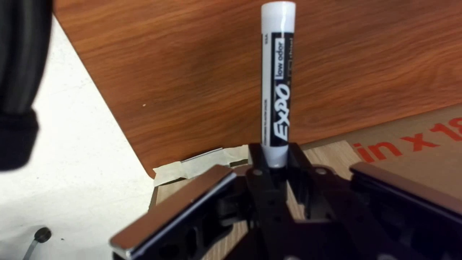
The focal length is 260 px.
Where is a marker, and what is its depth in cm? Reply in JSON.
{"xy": [278, 11], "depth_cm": 12.7}
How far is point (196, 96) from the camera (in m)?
0.254
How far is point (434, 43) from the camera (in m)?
0.237
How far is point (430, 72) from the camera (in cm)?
25.1
